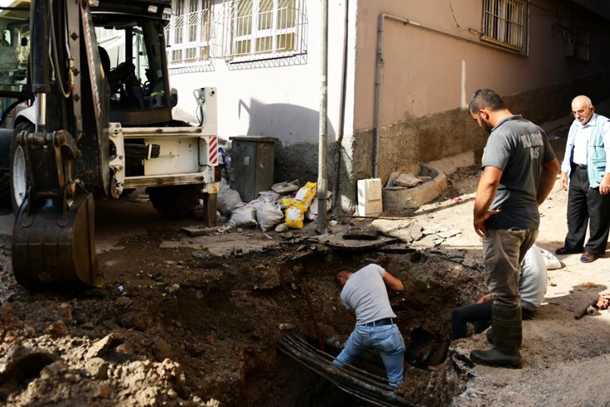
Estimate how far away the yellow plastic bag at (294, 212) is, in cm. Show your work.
Opposite edges: (294, 199), (294, 229)
Physical size ≈ 37.1 cm
Size in pixels = 229 - 199 = 30 px
Focal length ≈ 620 px
Distance from the camera = focal length · physical size / size in pixels = 620 · 37.1 / 30 = 766.7 cm
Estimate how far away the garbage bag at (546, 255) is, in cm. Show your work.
Opposite edges: (535, 244), (557, 269)
Physical size ≈ 31.8 cm
Size in pixels = √((557 - 535)² + (269 - 244)²) = 33 px
Distance from the camera = focal length · physical size / size in pixels = 620 · 31.8 / 33 = 597.5 cm
